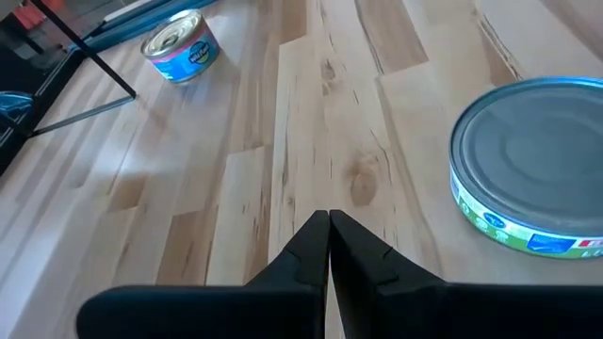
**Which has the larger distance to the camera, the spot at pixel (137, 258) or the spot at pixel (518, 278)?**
the spot at pixel (137, 258)

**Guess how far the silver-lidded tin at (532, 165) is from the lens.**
5.3 in

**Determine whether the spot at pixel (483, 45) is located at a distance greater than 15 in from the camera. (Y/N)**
N

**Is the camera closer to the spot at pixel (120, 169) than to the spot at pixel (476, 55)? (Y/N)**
N

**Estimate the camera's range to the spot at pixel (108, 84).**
18.0 in

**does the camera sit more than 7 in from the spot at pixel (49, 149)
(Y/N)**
Y

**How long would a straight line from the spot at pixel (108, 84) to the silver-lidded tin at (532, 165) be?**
20.7 in

